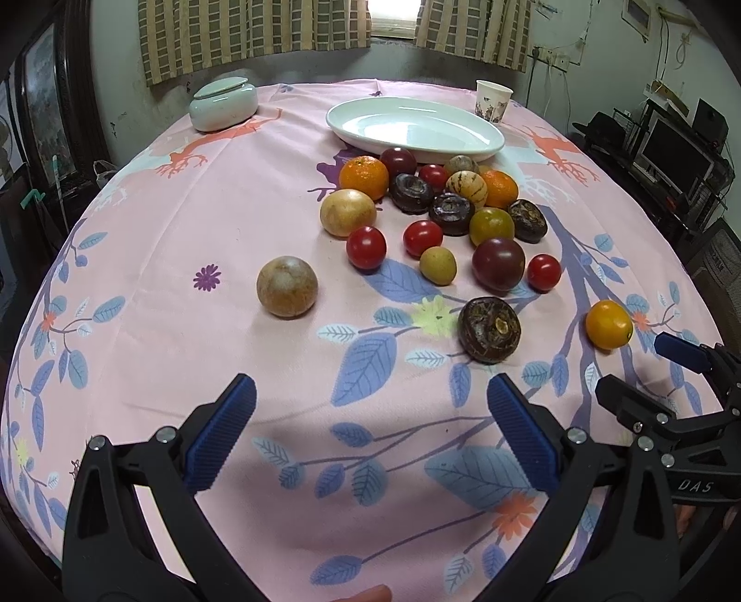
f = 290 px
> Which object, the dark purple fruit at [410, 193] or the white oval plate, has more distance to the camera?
the white oval plate
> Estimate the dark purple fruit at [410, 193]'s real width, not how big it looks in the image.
1.6 inches
